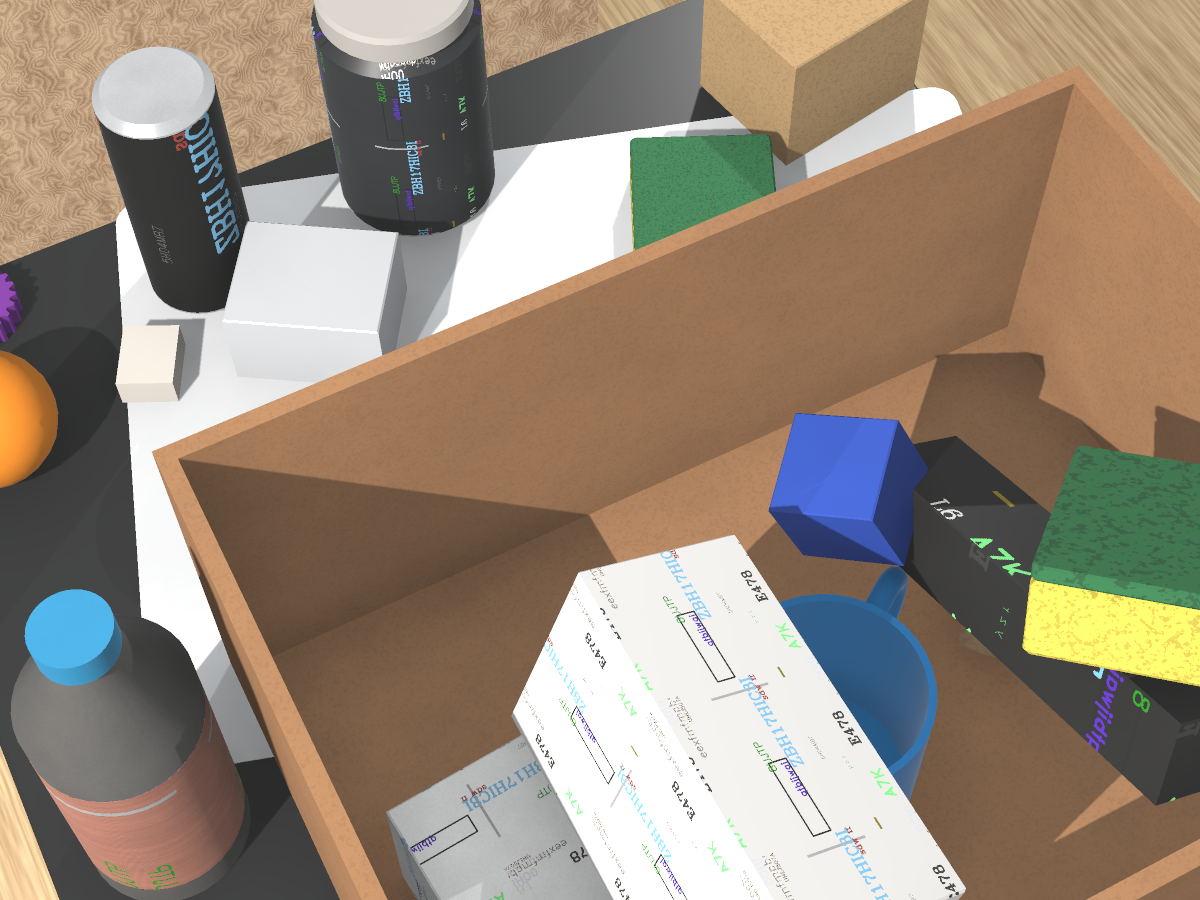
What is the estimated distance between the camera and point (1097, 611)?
67.8cm

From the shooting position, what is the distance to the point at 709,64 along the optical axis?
1.018 metres

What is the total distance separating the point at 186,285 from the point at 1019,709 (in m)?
0.425

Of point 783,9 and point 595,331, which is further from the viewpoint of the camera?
point 783,9

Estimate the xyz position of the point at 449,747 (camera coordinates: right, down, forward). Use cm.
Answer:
(-6.3, 12.4, 83.8)

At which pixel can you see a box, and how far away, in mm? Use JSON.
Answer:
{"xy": [313, 300], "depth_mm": 911}

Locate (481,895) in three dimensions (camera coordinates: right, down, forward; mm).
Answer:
(-43, 163, 732)

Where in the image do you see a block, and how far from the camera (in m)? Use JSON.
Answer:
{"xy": [150, 363], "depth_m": 0.929}

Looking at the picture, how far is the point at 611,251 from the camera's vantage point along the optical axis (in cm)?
98.1

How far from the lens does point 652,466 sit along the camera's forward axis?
891mm

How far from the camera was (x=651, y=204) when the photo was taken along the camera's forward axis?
961 mm

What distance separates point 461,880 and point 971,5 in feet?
4.560

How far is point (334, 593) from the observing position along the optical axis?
2.772 ft

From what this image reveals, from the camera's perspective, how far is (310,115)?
1.420 m

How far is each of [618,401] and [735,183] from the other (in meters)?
0.181

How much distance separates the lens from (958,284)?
2.936 ft

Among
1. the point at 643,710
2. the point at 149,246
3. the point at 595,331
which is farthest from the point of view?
the point at 149,246

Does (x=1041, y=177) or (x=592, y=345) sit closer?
(x=592, y=345)

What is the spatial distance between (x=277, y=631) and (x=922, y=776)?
0.276m
